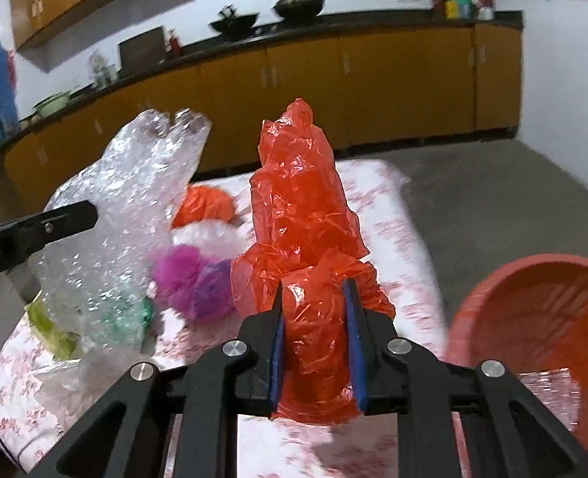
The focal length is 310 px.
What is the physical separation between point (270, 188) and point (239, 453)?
181 mm

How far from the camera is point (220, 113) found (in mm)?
1583

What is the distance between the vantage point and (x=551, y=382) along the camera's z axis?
26.4 centimetres

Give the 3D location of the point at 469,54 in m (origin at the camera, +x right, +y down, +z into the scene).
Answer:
(0.977, -1.022, 1.285)

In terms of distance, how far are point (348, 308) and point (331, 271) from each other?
20 millimetres

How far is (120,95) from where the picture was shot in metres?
1.495

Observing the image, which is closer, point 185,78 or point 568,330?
point 568,330

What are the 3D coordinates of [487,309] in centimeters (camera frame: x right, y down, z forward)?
(17.4, 6.8, 23.5)

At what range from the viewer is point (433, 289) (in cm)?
28.4

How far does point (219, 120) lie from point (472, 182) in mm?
1386

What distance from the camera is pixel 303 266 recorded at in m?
0.126

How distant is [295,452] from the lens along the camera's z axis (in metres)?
0.172

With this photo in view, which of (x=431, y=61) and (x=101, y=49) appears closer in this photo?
(x=431, y=61)

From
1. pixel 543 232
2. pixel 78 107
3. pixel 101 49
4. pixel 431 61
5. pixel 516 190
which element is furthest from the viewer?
pixel 101 49

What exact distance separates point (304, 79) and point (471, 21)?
103.1 centimetres

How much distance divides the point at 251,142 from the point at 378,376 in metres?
1.739

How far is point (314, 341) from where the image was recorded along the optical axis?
0.098m

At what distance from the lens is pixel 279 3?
53.84 inches

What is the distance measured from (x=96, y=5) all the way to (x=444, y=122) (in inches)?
104.41

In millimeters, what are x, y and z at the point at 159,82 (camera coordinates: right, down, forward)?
(-786, -863, 1462)

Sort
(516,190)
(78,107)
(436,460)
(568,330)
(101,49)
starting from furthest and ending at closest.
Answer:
(101,49), (78,107), (516,190), (568,330), (436,460)

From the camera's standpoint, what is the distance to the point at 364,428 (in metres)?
0.177

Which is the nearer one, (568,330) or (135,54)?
(568,330)
